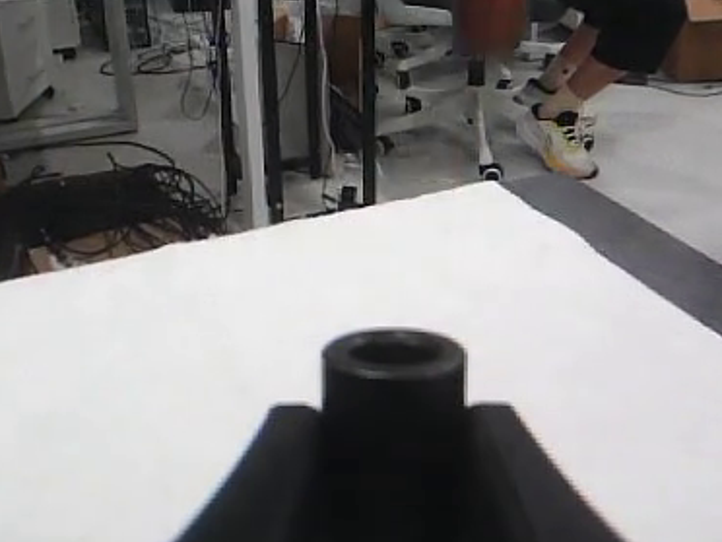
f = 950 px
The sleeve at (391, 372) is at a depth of 10.9 cm.
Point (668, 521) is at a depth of 46.7 cm.
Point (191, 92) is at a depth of 321.4 cm.
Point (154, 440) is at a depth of 52.9 cm.
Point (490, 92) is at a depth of 279.9 cm.
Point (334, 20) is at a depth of 252.4 cm.
